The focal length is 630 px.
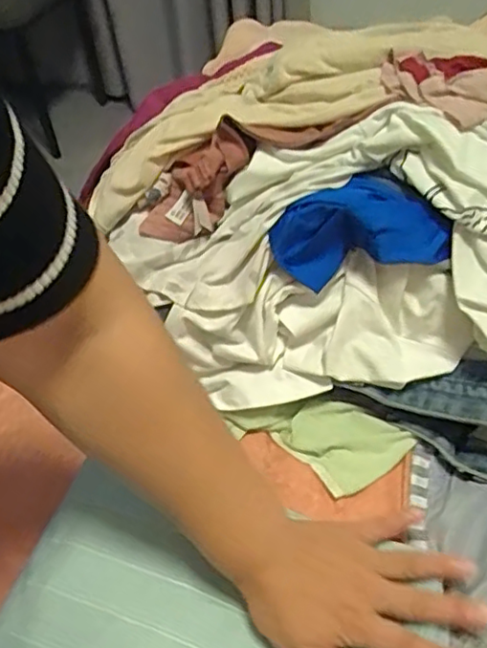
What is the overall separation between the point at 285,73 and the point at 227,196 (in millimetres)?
136

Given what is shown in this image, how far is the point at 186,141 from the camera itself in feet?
1.849

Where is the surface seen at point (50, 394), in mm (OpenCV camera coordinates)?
(-106, 39, 356)

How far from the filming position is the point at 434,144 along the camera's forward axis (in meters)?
0.494

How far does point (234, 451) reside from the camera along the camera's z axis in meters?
0.400

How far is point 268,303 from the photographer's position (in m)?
0.546

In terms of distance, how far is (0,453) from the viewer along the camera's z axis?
1.915ft

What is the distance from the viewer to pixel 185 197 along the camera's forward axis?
0.563 meters

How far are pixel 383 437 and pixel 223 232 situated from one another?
228mm

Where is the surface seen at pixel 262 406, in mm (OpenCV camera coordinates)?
(17, 73, 554)

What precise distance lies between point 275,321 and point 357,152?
15.9 cm

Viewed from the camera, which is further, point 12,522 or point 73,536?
point 12,522

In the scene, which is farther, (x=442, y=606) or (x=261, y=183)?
(x=261, y=183)

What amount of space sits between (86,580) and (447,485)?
0.954 ft

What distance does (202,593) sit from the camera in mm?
447

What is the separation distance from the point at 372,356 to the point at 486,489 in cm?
14.4

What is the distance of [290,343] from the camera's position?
0.565m

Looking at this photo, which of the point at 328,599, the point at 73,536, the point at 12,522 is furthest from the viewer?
the point at 12,522

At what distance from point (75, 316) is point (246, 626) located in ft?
0.840

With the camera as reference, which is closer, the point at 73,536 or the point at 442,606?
the point at 442,606

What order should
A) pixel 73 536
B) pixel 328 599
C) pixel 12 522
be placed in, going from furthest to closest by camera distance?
pixel 12 522 > pixel 73 536 > pixel 328 599

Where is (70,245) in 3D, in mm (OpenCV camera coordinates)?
(-83, -38, 308)

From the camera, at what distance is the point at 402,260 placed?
1.654 feet
